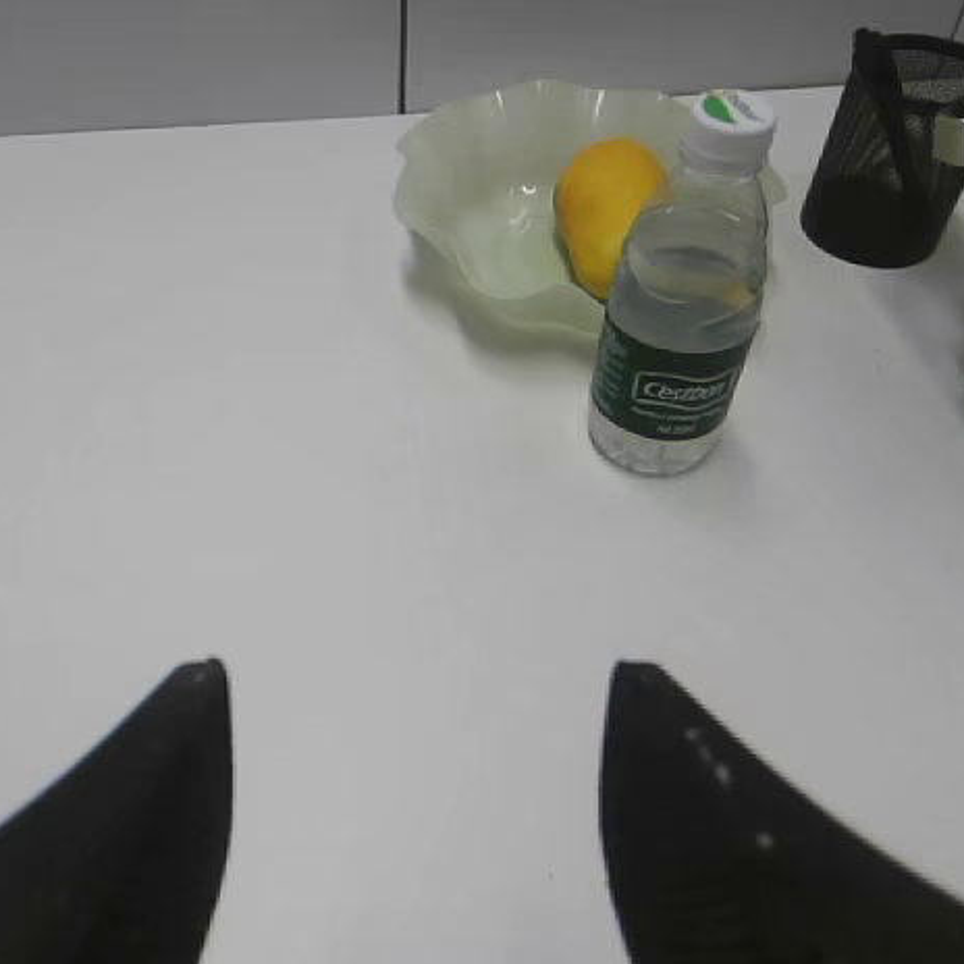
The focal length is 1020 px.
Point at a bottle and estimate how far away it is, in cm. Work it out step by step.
Location: (684, 302)
Edge pixels: (637, 469), (746, 94)
Span in pixels = √((746 − 637)² + (469 − 94)²) = 391 px
Real span ≈ 16.7 cm
Distance = focal length × real span / span in pixels = 1020 × 16.7 / 391 = 43.6 cm
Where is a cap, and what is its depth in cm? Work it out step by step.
Location: (730, 136)
Edge pixels: (721, 171), (737, 91)
Span in pixels = √((737 − 721)² + (171 − 91)²) = 82 px
Real span ≈ 2.9 cm
Distance = focal length × real span / span in pixels = 1020 × 2.9 / 82 = 36.1 cm
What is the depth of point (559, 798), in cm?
36.6
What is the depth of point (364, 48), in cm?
67.4
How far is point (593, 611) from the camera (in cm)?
42.2
